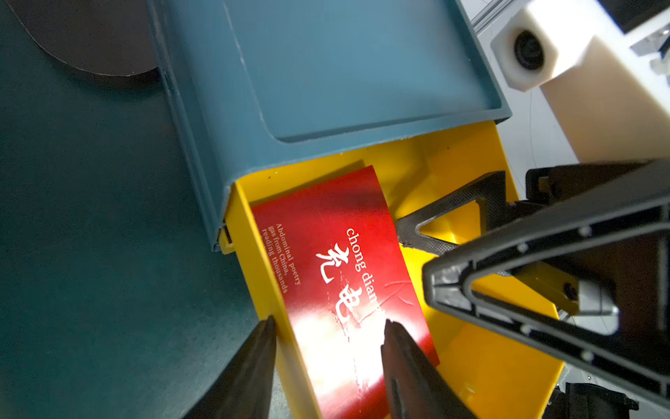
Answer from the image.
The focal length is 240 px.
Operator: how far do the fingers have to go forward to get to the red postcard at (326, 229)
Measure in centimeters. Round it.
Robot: 5 cm
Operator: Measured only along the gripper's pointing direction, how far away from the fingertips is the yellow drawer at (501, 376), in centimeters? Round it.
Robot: 4 cm
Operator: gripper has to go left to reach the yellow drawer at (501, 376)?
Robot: no
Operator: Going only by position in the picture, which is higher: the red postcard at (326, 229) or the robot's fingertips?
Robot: the red postcard at (326, 229)
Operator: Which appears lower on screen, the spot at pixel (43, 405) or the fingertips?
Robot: the spot at pixel (43, 405)
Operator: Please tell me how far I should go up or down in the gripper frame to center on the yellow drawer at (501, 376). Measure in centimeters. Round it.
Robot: down 10 cm
